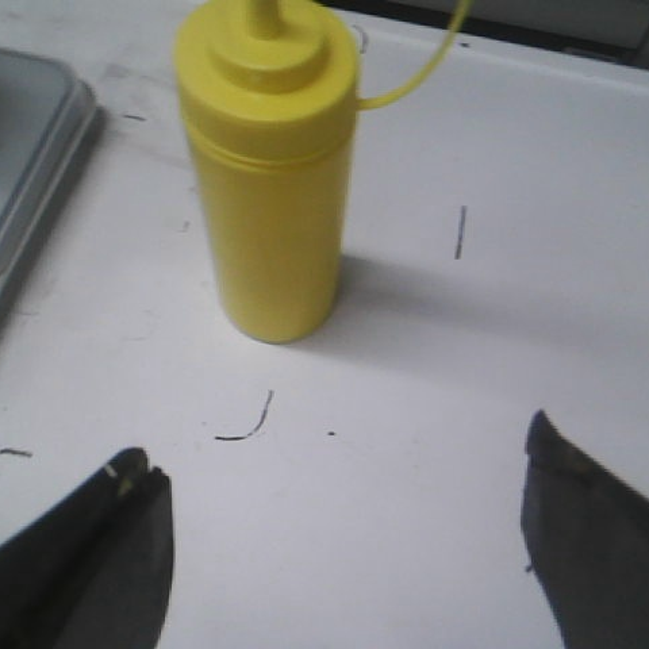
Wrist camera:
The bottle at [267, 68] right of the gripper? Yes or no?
No
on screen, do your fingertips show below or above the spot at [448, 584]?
Above
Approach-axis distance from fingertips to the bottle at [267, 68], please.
12.2 centimeters
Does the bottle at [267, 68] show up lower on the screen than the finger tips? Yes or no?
No
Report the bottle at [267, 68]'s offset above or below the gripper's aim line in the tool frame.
Up by 6.8 centimeters
